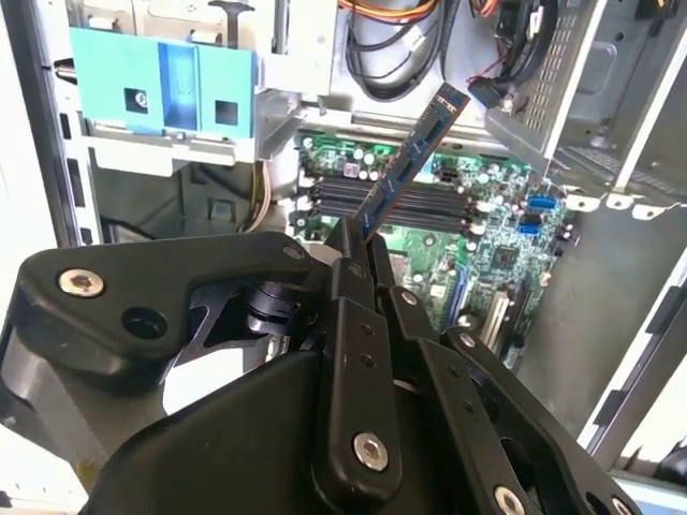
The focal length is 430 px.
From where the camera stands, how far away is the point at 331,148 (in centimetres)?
35.7

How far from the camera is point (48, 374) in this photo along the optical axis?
6.5 centimetres

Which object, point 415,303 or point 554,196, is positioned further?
point 554,196

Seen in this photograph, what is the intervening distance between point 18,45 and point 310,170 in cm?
21.2

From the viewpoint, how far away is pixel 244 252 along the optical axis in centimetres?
10.0

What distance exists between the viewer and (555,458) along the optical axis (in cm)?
8.4

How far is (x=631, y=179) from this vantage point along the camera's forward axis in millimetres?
245

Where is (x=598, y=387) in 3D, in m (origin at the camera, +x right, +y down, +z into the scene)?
(0.189, 0.097, 0.310)

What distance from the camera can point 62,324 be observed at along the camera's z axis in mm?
63

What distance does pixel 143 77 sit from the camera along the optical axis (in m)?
0.194

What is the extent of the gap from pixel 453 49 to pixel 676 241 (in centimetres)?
20.4

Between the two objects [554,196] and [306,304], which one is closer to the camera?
[306,304]

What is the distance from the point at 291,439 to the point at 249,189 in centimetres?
33.4

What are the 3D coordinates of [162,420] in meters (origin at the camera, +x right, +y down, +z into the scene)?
(-0.026, 0.024, 0.062)

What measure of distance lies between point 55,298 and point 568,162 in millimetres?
294

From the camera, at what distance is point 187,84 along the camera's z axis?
0.652ft

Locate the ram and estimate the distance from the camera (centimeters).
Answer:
[413, 161], 14.2 centimeters

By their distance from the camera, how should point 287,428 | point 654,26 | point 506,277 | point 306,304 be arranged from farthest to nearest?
point 506,277 > point 654,26 > point 306,304 > point 287,428
